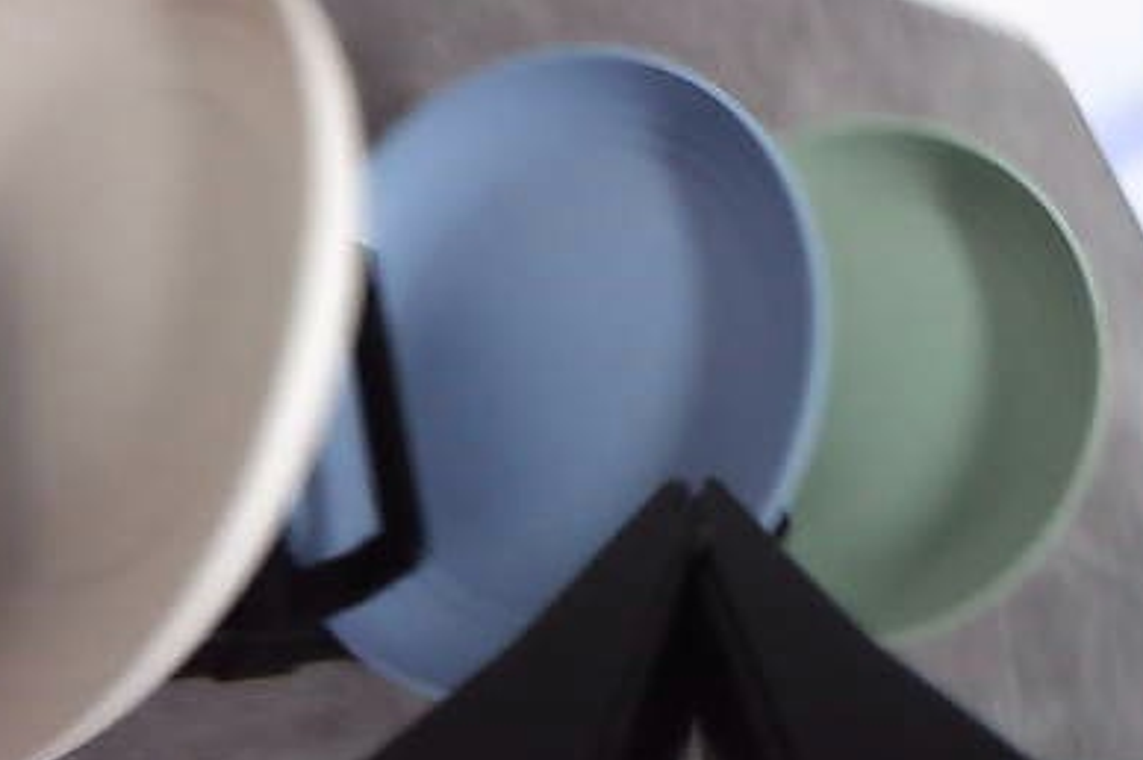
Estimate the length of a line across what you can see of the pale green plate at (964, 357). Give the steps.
Actual size: about 17.7 cm
Edge pixels: (944, 134), (944, 623)
Size in the image = 623 - 134 = 489 px
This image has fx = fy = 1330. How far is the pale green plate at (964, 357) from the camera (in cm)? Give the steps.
Depth = focal length * actual size / size in the image = 1330 * 17.7 / 489 = 48.1 cm
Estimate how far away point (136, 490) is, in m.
0.27
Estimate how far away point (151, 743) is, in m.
0.38
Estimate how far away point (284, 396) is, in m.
0.24
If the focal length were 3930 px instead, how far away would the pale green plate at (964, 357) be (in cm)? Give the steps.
Depth = focal length * actual size / size in the image = 3930 * 17.7 / 489 = 142.3 cm
